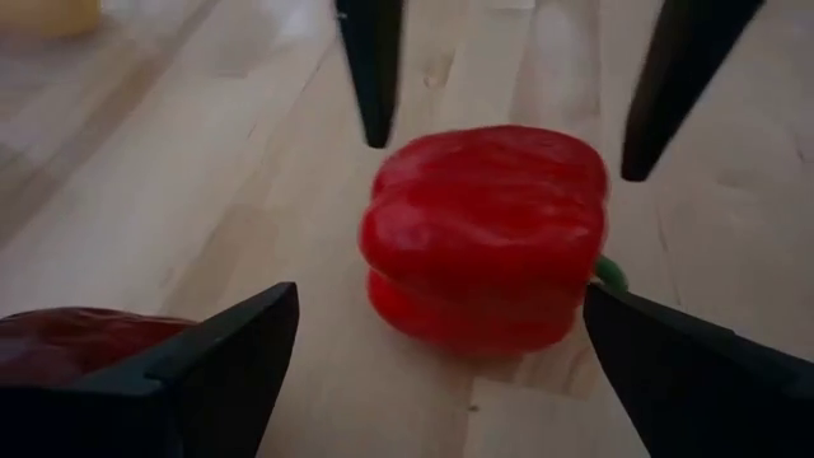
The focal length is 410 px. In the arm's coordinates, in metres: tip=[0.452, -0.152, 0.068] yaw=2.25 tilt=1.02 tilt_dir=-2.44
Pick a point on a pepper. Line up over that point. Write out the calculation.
Pepper: pixel (483, 242)
Where the gripper would land: (444, 383)
Gap right in the image ≈ 0.011 m
Gap up in the image ≈ 0.017 m
Image right, in the arm's axes = (cos(yaw), sin(yaw)) = (cos(2.25), sin(2.25)) = (-0.628, 0.778)
Image up, in the arm's axes = (-sin(yaw), cos(yaw)) = (-0.778, -0.628)
Move = gap right × image right + gap up × image up = 0.011 × (-0.628, 0.778) + 0.017 × (-0.778, -0.628) = (-0.020, -0.002) m
New position = tip + move = (0.452, -0.152) + (-0.020, -0.002) = (0.432, -0.154) m
Distance to move = √((-0.020)² + (-0.002)²) = 0.02010 m
Lined up before moving (within 0.02 m)? 0.02010 ≥ 0.02, so no
